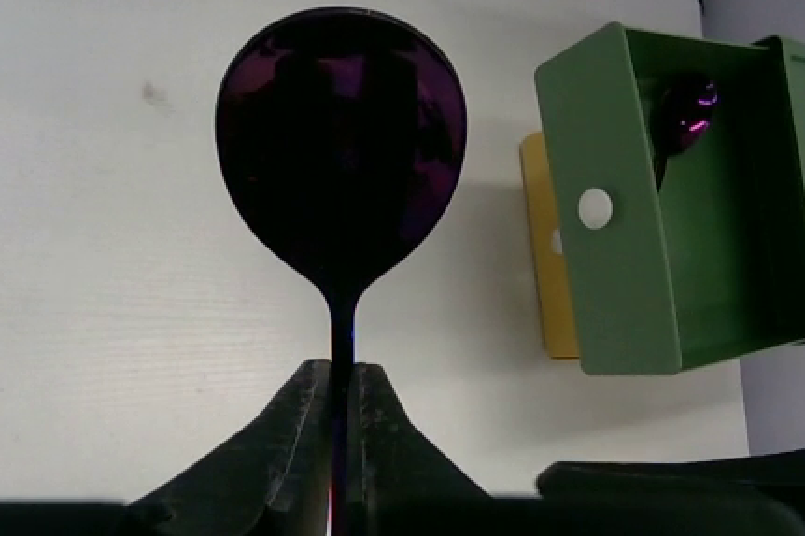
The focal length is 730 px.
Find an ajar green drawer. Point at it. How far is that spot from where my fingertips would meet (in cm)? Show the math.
Where the fingertips would meet: pixel (342, 377), depth ≈ 14.9 cm
Ajar green drawer: pixel (790, 230), depth ≈ 44.0 cm
Forward = object depth - fingertip depth = 44.0 - 14.9 = 29.1 cm
Right of the fingertips ≈ 26.1 cm
Down from the fingertips ≈ -5.5 cm
Total distance = sqrt(forward^2 + right^2 + down^2) = sqrt(29.1^2 + 26.1^2 + (-5.5)^2) = 39.5 cm
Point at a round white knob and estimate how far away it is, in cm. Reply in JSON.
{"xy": [594, 208], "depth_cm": 39.1}
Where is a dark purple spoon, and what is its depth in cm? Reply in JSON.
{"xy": [342, 103], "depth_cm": 11.7}
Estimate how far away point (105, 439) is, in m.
0.396
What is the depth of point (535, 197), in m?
0.610
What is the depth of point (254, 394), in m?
0.450
